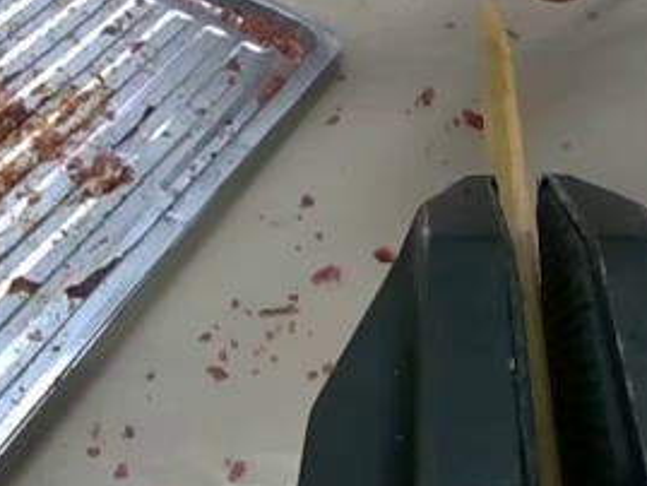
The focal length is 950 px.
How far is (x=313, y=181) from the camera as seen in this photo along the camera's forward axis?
10.13 inches

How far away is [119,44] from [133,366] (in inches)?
4.59

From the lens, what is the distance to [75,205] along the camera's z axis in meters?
0.242

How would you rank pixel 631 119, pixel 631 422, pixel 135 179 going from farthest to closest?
1. pixel 631 119
2. pixel 135 179
3. pixel 631 422

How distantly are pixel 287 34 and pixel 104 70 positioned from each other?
5.8 cm

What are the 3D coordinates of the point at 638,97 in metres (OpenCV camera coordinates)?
(0.104, -0.048, 0.303)

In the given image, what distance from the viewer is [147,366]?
8.41 inches

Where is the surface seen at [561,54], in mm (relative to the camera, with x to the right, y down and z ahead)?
(81, -65, 314)

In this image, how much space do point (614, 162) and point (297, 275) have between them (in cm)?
10.8

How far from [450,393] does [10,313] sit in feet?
0.557

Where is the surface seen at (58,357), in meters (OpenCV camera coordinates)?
(-0.054, 0.023, 0.207)

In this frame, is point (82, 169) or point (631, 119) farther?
point (631, 119)

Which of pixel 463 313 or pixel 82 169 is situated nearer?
pixel 463 313

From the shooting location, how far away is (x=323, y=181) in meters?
0.258

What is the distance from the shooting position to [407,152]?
0.269m

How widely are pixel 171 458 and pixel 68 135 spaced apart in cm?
10.1

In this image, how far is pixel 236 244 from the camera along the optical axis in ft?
0.786

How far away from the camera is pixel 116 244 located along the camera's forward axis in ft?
0.769

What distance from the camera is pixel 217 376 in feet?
0.700

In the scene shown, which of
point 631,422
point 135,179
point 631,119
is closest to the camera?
point 631,422

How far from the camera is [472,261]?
77 mm

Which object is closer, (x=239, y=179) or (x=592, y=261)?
(x=592, y=261)

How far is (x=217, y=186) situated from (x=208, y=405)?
0.061 m
